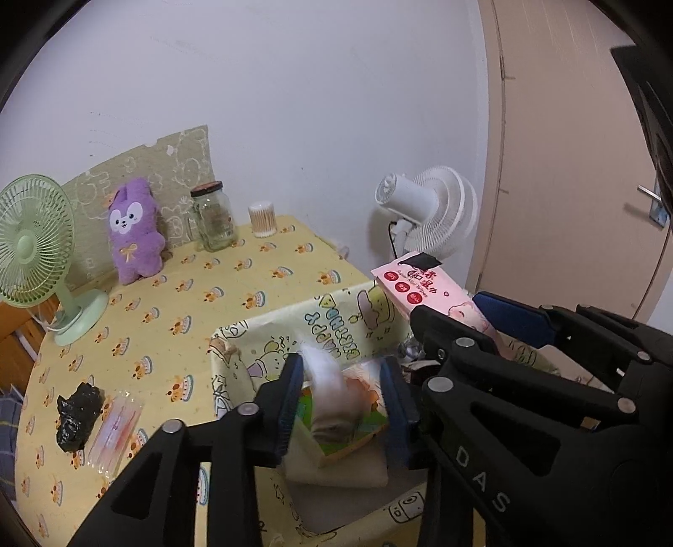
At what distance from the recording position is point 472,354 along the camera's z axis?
77 millimetres

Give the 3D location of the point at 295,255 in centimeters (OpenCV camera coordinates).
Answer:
(-7.9, -6.9, 45.7)

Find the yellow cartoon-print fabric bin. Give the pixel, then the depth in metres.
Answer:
[294,333], 0.188 metres

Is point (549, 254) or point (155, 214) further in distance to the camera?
point (549, 254)

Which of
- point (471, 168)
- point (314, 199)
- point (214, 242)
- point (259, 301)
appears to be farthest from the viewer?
point (471, 168)

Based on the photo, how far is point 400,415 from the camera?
0.248ft

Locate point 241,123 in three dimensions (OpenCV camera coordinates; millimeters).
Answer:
(-229, -398, 479)

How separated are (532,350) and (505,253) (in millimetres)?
1059

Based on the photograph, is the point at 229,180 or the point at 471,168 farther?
the point at 471,168

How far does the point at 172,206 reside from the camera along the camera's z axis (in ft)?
1.631

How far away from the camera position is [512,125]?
673mm

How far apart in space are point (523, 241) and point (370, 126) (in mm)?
749

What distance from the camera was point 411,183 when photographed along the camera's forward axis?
1.978ft

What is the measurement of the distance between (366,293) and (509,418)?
15.7 centimetres

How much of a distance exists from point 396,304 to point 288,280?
0.274 m

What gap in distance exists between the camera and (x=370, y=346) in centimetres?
23.0

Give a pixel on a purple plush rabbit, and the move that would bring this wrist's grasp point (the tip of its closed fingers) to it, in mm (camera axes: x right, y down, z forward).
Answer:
(134, 236), offset (-418, -153, 266)

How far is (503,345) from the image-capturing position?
0.416 feet

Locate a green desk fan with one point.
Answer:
(37, 257)

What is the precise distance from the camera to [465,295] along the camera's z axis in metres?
0.138
